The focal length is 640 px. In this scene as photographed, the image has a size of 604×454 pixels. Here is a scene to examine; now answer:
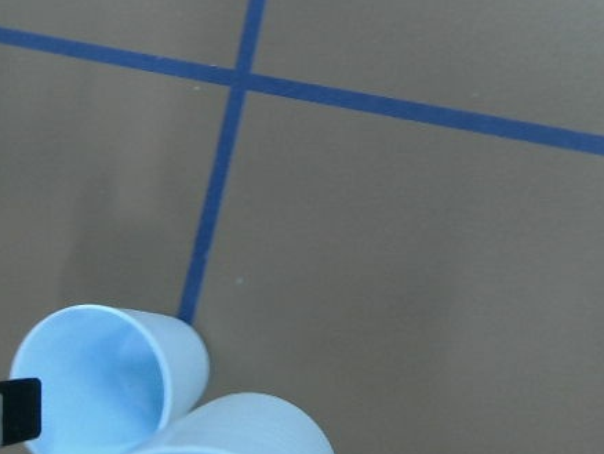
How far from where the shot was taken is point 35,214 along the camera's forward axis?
0.383 metres

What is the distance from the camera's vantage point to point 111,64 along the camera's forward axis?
14.94 inches

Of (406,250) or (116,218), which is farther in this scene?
(116,218)

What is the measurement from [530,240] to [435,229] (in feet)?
0.159

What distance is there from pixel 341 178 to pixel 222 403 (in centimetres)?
16.3

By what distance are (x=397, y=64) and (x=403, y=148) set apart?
0.153 feet

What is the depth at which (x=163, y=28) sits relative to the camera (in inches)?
14.76

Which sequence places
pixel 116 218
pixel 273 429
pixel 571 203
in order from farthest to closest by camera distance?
pixel 116 218, pixel 571 203, pixel 273 429

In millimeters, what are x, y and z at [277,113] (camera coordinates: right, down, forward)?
(-14, -64, 359)

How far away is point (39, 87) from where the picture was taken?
387 mm

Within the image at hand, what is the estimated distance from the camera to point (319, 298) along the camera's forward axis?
1.143 feet

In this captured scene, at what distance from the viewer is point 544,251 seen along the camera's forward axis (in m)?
0.329

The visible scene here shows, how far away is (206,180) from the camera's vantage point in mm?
364

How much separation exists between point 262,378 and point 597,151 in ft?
0.701

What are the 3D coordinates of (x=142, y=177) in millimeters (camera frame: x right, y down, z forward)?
(-93, -29, 371)

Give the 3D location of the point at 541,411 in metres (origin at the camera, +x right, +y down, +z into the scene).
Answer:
(0.122, 0.094, 0.324)

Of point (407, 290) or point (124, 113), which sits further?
point (124, 113)

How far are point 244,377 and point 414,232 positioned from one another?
4.84 inches

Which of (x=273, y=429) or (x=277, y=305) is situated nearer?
(x=273, y=429)

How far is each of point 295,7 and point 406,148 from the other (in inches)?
4.04

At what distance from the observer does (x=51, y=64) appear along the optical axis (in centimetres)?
38.7

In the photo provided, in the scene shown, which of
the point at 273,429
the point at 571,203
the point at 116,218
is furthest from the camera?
the point at 116,218

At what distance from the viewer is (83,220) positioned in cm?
37.7
